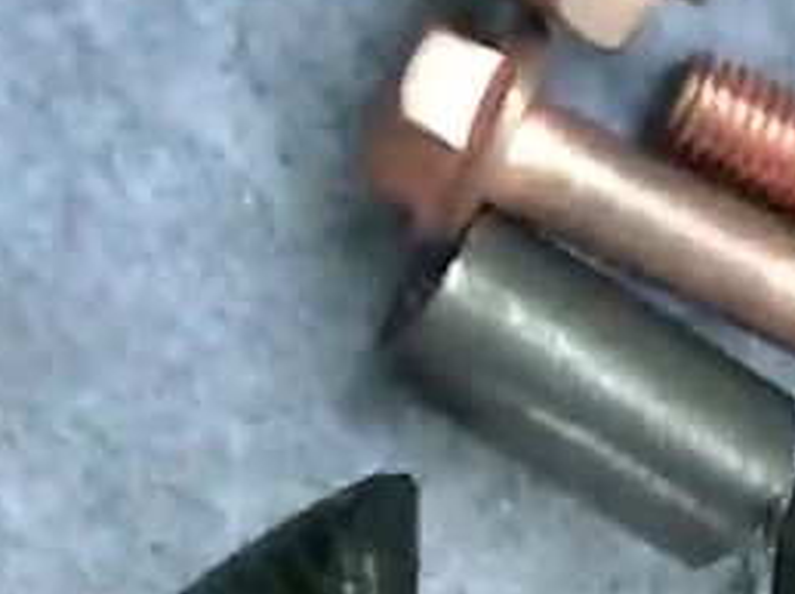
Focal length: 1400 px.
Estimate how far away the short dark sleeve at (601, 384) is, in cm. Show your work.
Actual span ≈ 1.8 cm
Edges: (544, 475), (651, 306)
Span in the image = √((651 − 544)² + (475 − 306)²) = 200 px
Distance = focal length × actual span / span in the image = 1400 × 1.8 / 200 = 12.6 cm
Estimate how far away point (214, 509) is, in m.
0.144
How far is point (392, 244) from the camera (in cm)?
13.8
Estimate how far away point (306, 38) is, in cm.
13.2
